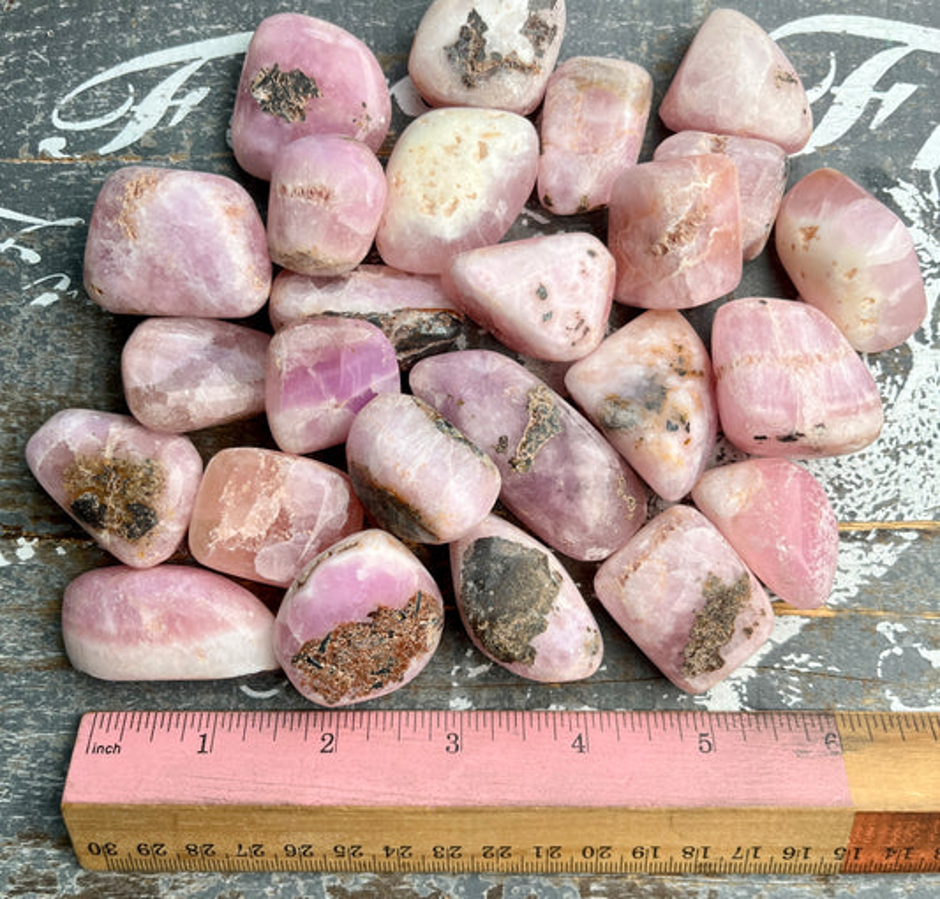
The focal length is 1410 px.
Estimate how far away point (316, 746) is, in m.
0.291
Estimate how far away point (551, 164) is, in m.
0.297
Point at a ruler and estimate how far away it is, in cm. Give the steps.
Location: (507, 788)
Edge pixels: (69, 788), (937, 795)
Size in pixels = sqrt((937 - 69)**2 + (795 - 788)**2) = 868 px
True size ~ 17.8 cm
Distance from the camera = focal length * true size / size in pixels = 1410 * 17.8 / 868 = 28.9 cm
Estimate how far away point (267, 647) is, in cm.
28.9
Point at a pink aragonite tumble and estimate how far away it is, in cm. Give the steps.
Location: (164, 624)
Edge pixels: (62, 617), (272, 633)
Size in pixels = sqrt((272 - 62)**2 + (633 - 617)**2) = 211 px
True size ~ 4.3 cm
Distance from the camera = focal length * true size / size in pixels = 1410 * 4.3 / 211 = 28.7 cm
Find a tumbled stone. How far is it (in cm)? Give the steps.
Location: (537, 452)
Edge pixels: (440, 355), (628, 538)
Size in pixels = sqrt((628 - 440)**2 + (538 - 355)**2) = 262 px
True size ~ 5.3 cm
Distance from the camera = focal length * true size / size in pixels = 1410 * 5.3 / 262 = 28.5 cm
